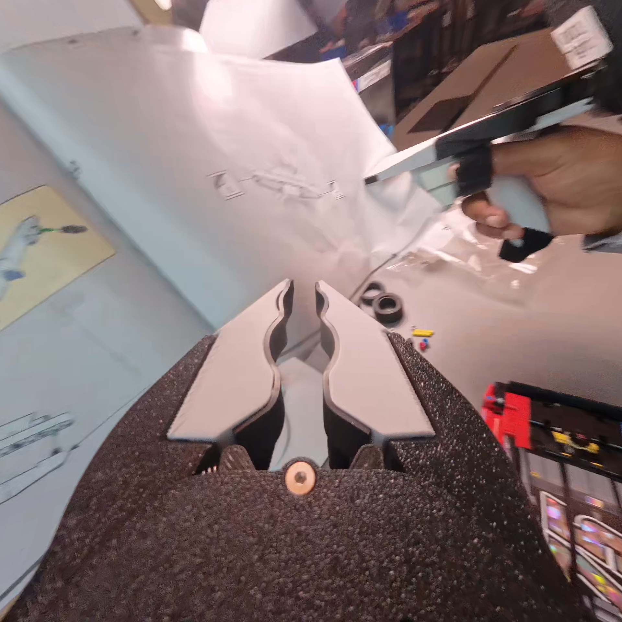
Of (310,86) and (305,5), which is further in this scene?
(305,5)

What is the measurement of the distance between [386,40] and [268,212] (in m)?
3.500

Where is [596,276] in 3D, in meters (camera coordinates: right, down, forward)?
(0.364, -0.044, 0.332)

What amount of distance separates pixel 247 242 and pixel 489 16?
3265mm

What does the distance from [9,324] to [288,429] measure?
0.265 meters

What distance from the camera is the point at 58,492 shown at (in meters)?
0.138

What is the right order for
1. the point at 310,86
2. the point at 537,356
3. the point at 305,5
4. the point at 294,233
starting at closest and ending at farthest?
the point at 294,233
the point at 310,86
the point at 537,356
the point at 305,5

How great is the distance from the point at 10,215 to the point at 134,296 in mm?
61

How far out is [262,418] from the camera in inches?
2.67

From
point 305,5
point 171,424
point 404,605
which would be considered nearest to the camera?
point 404,605

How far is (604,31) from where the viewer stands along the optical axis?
0.158m

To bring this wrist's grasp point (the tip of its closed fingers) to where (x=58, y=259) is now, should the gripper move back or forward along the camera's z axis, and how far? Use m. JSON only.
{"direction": "back", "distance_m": 0.022}

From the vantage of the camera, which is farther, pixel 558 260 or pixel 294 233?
pixel 558 260

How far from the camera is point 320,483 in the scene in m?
0.051

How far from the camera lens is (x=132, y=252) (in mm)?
149

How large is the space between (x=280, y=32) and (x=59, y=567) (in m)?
0.505

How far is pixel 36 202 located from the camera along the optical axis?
0.126 metres

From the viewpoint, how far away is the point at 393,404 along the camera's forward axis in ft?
0.234

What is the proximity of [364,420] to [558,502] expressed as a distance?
0.204 m

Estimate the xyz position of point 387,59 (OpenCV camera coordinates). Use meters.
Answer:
(0.117, -0.387, 0.402)

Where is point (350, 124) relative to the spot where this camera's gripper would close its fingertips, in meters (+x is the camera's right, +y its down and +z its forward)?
(0.036, -0.155, 0.086)

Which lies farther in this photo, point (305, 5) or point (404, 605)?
point (305, 5)

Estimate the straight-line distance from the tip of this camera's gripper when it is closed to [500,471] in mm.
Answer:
115

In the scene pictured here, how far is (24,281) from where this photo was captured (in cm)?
12.6

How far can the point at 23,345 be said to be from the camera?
0.129m

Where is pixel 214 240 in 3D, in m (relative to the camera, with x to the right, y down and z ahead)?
(-0.061, -0.045, 0.165)

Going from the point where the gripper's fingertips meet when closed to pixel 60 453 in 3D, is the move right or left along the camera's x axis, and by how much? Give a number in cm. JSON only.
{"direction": "left", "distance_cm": 13.3}
